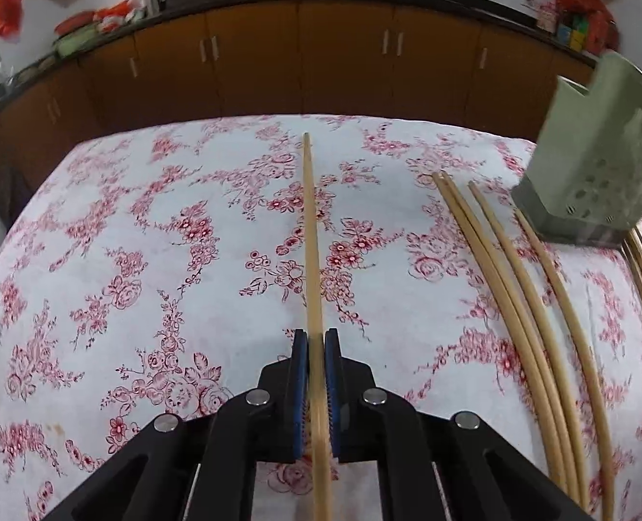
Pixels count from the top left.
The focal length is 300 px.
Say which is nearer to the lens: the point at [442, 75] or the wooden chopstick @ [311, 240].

The wooden chopstick @ [311, 240]

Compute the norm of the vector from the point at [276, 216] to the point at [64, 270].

~15.8 centimetres

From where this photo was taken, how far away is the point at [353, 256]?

~16.1 centimetres

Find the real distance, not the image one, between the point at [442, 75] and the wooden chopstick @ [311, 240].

~130.3 centimetres

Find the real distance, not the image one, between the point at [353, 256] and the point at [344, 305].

~3.1 centimetres

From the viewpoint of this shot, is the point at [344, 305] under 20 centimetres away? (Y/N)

Y

